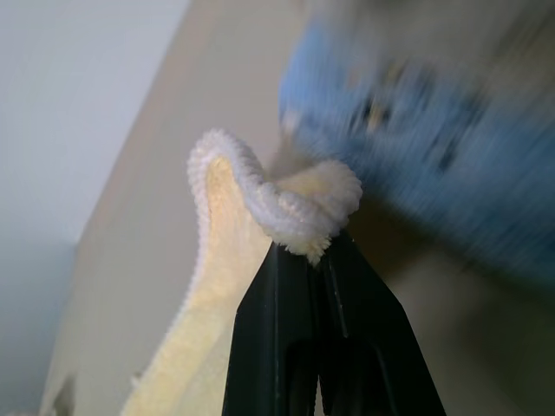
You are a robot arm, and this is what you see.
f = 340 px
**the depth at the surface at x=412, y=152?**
9.2 centimetres, roughly.

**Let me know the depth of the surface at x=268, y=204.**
It's about 7.6 centimetres away.

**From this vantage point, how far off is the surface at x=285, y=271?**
Approximately 6.6 centimetres.

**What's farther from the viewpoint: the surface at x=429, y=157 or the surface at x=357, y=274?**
The surface at x=429, y=157 lies farther out.

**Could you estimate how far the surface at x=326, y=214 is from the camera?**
It's about 7.6 centimetres away.

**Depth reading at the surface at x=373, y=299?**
Depth: 6.4 centimetres.

